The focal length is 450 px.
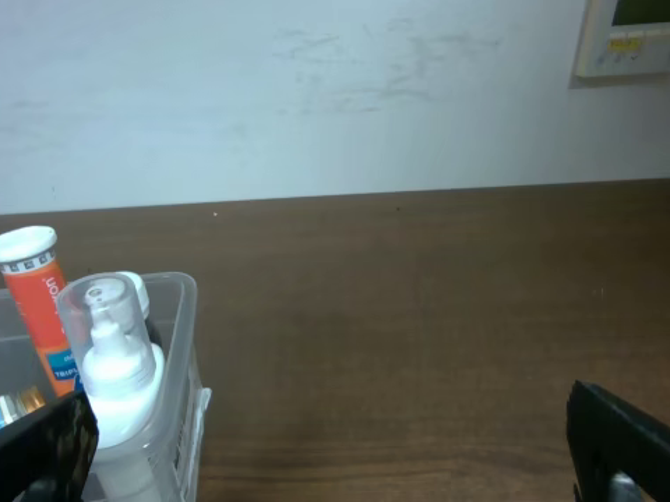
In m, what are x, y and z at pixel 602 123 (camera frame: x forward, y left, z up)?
(0.607, -0.350, 0.168)

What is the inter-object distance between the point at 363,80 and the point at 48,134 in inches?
16.03

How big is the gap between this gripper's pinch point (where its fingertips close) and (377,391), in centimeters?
23.9

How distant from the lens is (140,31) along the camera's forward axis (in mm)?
511

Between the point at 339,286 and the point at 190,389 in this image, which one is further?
the point at 339,286

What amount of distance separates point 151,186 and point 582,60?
0.571 m

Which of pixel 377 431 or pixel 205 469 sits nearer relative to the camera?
pixel 205 469

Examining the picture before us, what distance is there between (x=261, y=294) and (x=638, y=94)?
542 mm

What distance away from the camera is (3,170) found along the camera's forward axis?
0.576 metres

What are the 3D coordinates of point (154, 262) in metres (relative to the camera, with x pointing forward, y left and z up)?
(0.482, 0.196, -0.013)

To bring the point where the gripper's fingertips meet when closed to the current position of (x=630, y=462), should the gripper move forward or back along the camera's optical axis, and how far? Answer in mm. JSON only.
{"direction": "back", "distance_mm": 23}

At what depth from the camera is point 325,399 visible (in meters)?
0.316

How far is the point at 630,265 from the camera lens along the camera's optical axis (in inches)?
17.92

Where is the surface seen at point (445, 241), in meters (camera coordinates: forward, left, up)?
(0.506, -0.121, 0.010)

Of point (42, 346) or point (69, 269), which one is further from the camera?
point (69, 269)

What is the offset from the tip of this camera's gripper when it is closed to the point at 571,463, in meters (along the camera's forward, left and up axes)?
(-0.008, -0.049, -0.006)

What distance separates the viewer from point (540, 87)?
578mm

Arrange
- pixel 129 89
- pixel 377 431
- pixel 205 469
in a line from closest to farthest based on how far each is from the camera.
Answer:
pixel 205 469
pixel 377 431
pixel 129 89

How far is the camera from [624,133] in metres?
0.616

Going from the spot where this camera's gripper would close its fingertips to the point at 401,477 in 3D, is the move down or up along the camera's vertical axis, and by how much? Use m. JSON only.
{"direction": "down", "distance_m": 0.097}

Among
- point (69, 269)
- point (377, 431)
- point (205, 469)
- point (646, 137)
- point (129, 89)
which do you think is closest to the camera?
point (205, 469)

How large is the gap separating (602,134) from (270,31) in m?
0.451

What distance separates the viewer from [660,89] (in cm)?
59.1

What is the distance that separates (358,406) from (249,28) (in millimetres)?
436

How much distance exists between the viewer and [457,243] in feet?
1.647

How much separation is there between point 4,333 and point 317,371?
21.2 centimetres

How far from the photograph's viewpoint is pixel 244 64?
1.765ft
